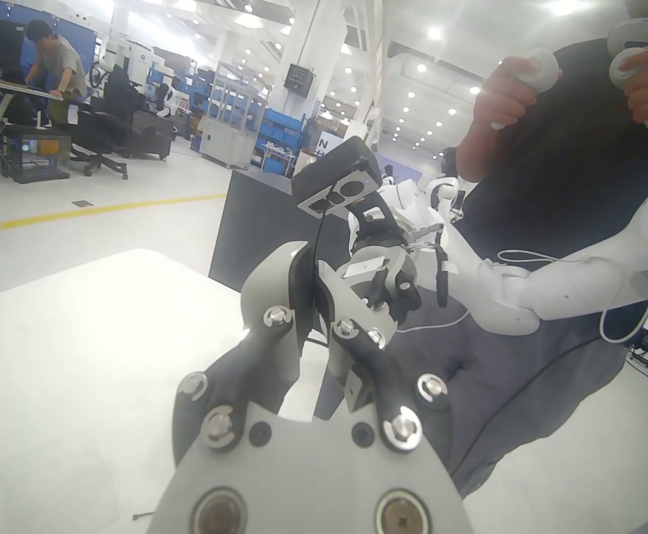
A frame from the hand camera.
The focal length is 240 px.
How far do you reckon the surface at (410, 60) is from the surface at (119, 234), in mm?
7105
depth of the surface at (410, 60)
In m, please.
5.531
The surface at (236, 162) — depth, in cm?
519.3
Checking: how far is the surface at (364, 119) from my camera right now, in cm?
631.3
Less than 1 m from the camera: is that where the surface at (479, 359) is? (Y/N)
Y
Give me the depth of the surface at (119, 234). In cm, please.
178.4
